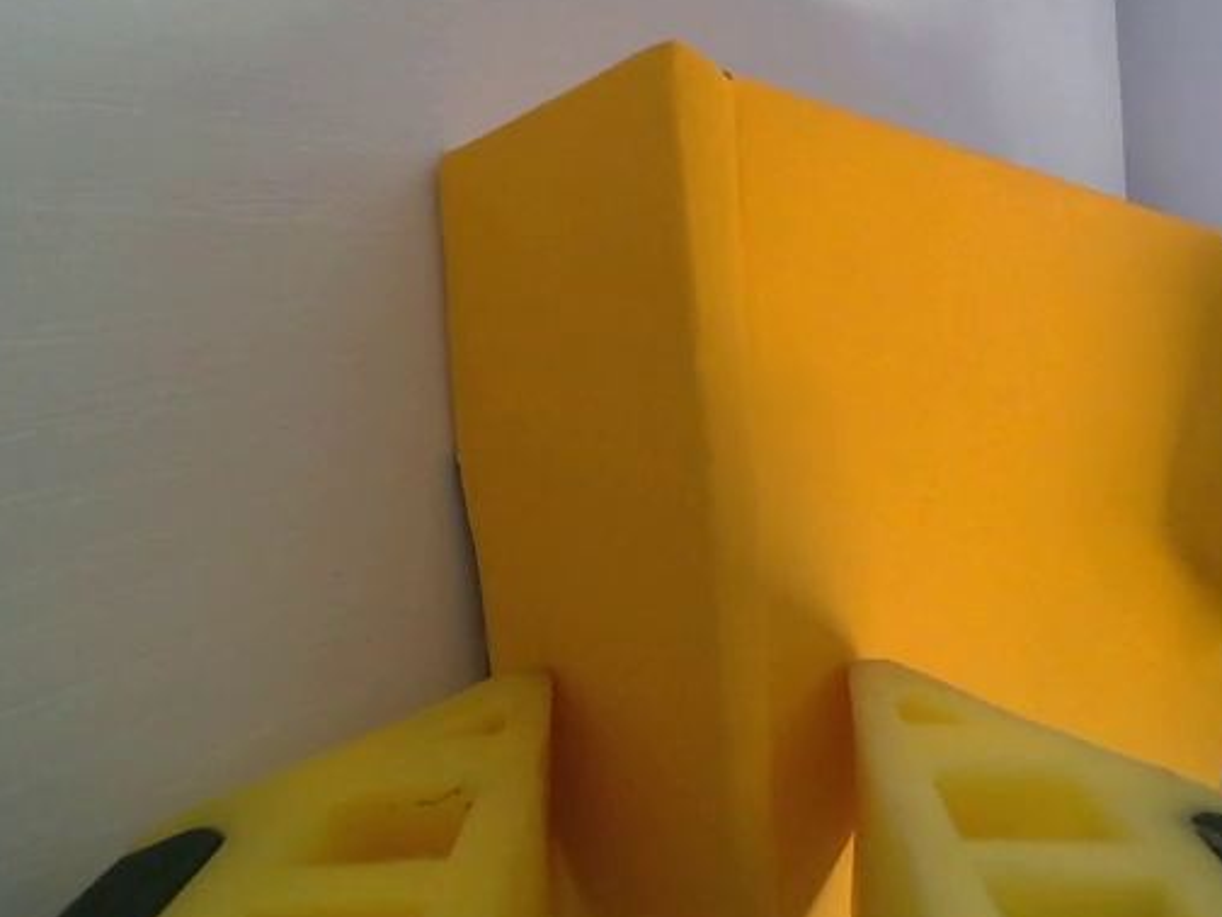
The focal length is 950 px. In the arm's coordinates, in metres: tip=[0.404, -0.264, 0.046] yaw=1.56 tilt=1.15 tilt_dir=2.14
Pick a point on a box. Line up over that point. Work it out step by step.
Box: at (920, 420)
Spot straight below the gripper: (474, 688)
Gap right in the image ≈ 0.018 m
Gap up in the image ≈ 0.030 m
Image right, in the arm's axes = (cos(yaw), sin(yaw)) = (cos(1.56), sin(1.56)) = (0.011, 1.000)
Image up, in the arm's axes = (-sin(yaw), cos(yaw)) = (-1.000, 0.011)
Move = gap right · image right + gap up · image up = 0.018 · (0.011, 1.000) + 0.030 · (-1.000, 0.011) = (-0.030, 0.018) m
Goal = tip + move = (0.404, -0.264) + (-0.030, 0.018) = (0.374, -0.246) m
Length of the move = √((-0.030)² + 0.018²) = 0.035 m
Already lined up (within 0.02 m)? 0.035 ≥ 0.02, so no
